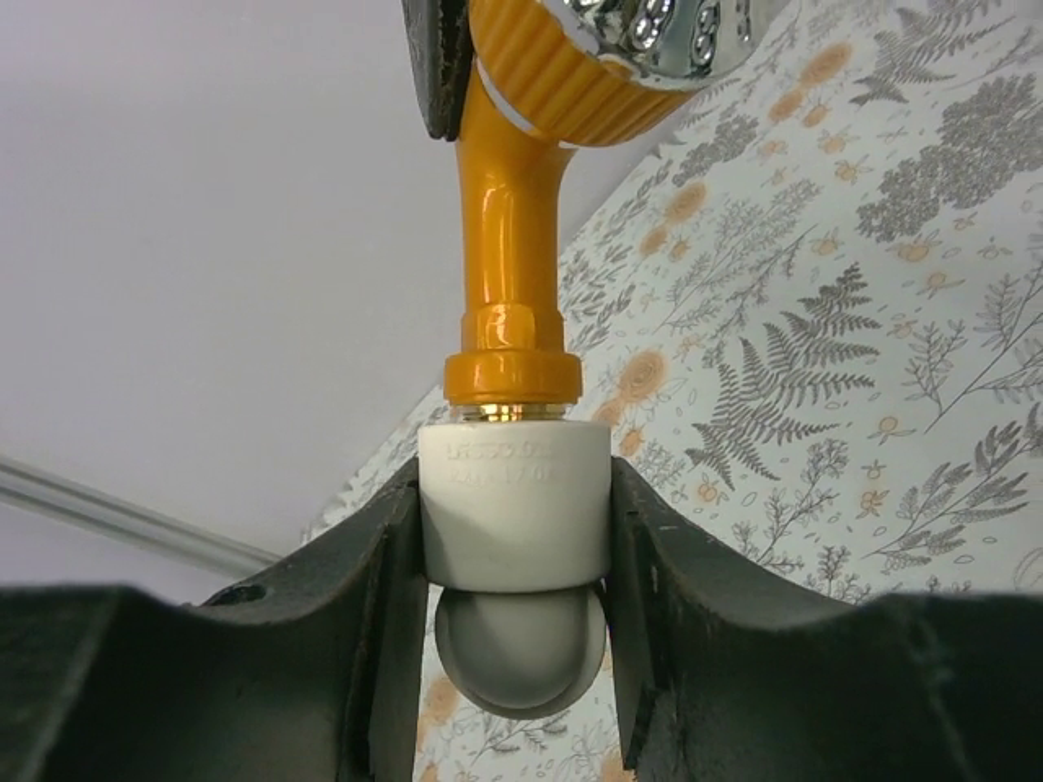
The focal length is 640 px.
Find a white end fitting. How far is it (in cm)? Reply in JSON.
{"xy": [514, 497], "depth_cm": 11.2}
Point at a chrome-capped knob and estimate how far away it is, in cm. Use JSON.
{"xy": [652, 33], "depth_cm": 8.4}
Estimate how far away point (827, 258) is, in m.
0.406
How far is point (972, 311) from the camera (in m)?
0.322
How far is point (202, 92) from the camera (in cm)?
52.3
